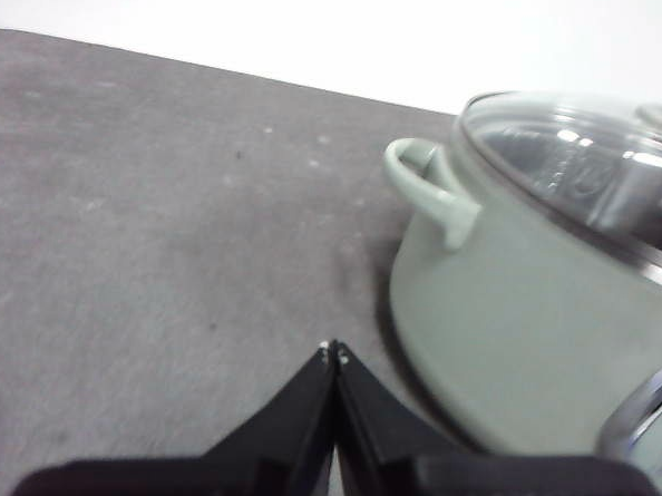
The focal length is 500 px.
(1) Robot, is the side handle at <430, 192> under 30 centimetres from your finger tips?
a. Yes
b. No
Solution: a.
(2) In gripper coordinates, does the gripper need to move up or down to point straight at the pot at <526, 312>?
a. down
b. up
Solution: a.
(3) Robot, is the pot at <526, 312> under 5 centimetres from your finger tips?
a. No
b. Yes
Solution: a.
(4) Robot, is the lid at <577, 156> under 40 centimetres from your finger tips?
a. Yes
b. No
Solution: a.
